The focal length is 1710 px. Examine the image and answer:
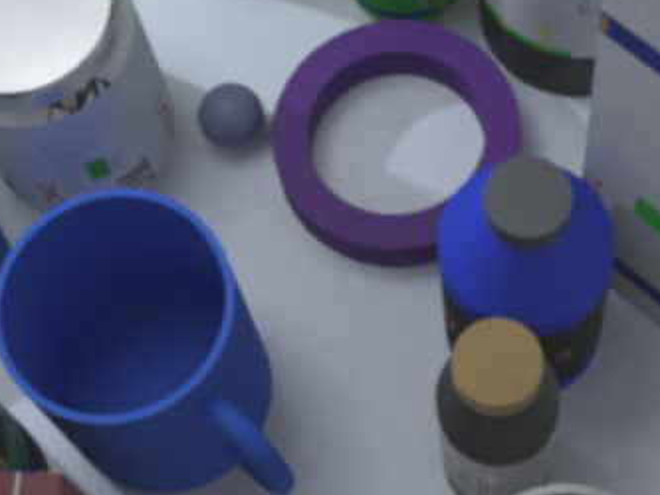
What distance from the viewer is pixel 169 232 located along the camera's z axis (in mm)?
659

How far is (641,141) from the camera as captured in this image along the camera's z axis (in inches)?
22.64

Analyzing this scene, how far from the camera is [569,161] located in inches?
29.23

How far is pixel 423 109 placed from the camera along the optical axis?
2.483 feet

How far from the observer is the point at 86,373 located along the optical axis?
2.377 ft

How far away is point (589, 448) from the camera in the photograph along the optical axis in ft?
2.29

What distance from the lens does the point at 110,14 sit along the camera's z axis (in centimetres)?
65.0
